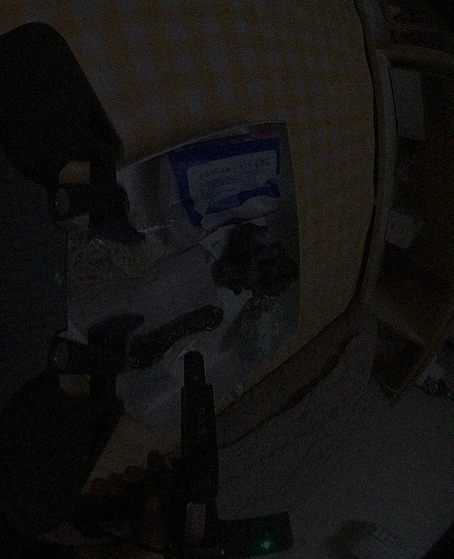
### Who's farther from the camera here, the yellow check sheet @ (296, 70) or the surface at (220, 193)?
the yellow check sheet @ (296, 70)

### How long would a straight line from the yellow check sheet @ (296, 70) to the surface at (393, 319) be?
27.1 in

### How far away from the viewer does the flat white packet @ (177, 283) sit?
9.9 in

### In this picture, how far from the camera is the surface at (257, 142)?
8.1 in

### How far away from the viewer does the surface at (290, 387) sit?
20.4 in

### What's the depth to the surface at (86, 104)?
2.4 in

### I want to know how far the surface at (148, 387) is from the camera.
12.1 in

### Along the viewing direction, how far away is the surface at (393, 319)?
23.5 in

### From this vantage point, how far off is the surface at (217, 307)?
12.1 in

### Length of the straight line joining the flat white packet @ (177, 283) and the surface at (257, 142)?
6.0 in

